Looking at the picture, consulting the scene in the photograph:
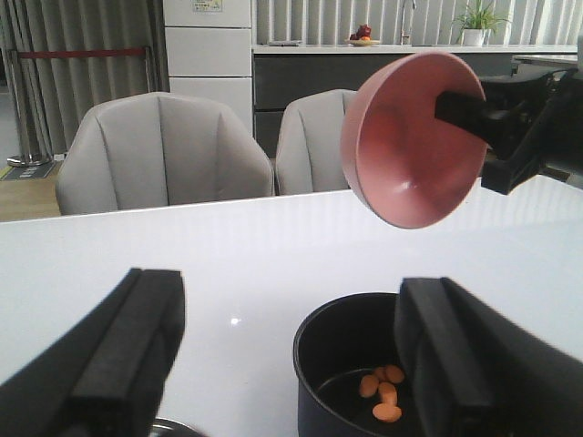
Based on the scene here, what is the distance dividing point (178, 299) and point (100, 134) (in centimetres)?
104.3

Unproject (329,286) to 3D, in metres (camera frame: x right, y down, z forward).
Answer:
(0.050, 0.119, 0.605)

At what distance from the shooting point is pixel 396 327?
0.11 m

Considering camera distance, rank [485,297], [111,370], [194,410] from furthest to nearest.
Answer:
[485,297], [194,410], [111,370]

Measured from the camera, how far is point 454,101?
1.175ft

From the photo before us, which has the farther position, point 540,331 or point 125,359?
point 540,331

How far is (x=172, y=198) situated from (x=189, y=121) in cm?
20.1

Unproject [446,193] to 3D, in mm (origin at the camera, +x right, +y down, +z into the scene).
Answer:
(128, -4, 371)

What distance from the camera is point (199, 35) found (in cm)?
297.3

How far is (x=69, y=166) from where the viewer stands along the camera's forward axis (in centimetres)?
96.4

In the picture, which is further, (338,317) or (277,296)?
(277,296)

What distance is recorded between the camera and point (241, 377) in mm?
445

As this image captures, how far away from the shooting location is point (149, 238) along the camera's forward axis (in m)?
0.73

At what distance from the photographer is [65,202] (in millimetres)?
949

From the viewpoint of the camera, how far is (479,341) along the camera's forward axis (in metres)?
0.08

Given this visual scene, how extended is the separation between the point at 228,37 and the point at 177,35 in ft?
1.09

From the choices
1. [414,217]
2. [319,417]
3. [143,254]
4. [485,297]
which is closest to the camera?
[319,417]

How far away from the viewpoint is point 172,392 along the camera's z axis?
427mm

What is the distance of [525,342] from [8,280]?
0.68 metres

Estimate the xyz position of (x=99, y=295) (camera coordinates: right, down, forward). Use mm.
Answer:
(-248, 125, 579)

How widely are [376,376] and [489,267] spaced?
12.15 inches

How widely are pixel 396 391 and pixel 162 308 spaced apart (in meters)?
0.40

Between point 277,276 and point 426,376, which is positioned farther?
point 277,276
